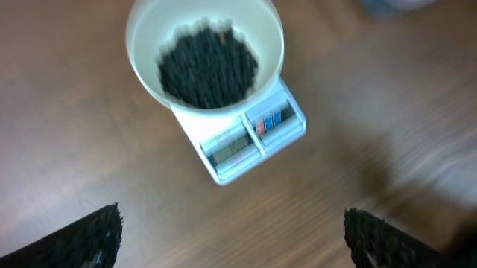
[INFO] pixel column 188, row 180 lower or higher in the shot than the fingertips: higher
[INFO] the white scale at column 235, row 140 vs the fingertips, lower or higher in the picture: higher
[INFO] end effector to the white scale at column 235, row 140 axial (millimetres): 221
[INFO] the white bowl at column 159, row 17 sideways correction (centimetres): left 9.4
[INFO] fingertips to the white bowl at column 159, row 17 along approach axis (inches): 9.8
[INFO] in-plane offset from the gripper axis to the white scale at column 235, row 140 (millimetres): left 4, then down 80
